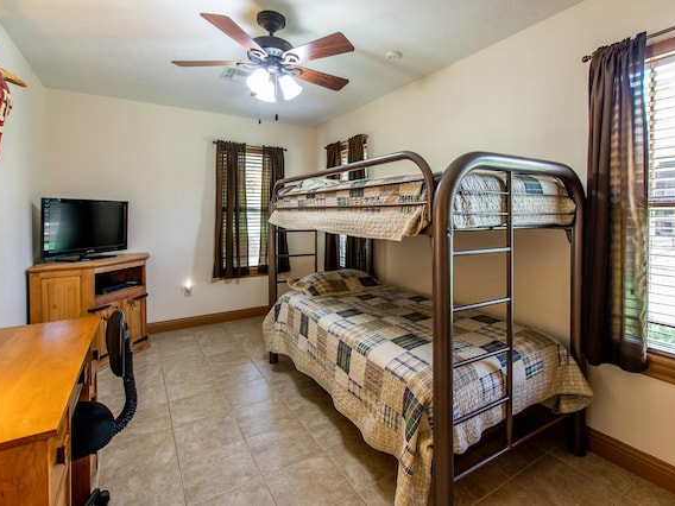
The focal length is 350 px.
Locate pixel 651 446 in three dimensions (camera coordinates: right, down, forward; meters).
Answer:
(1.60, 0.98, 1.76)

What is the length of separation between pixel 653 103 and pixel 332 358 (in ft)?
7.20

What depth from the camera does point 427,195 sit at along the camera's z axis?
58.5 inches

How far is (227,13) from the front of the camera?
6.98ft

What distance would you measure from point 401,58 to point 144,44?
6.08ft

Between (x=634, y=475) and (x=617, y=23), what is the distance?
2.35 metres

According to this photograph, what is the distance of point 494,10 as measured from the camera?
207 cm

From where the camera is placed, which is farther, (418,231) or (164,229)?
(164,229)

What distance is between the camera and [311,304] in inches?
112

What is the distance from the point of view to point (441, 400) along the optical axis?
139 cm

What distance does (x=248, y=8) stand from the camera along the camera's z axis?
2.08 meters

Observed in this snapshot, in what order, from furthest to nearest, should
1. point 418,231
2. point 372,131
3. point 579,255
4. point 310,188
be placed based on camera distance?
1. point 372,131
2. point 310,188
3. point 579,255
4. point 418,231

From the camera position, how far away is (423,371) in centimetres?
163

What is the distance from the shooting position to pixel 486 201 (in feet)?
5.12

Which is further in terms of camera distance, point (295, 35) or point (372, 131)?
point (372, 131)

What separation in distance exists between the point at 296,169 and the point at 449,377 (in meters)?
3.87

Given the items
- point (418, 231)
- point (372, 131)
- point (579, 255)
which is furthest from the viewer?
point (372, 131)

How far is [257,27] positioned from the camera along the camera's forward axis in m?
2.28

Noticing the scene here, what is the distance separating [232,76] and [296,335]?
87.6 inches

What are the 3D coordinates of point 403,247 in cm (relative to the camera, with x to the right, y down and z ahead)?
(65, -5, 344)

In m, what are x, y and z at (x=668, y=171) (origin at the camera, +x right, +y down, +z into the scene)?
(1.61, -0.40, 1.69)

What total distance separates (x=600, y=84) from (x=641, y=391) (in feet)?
5.26

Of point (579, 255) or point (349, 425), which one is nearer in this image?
point (579, 255)
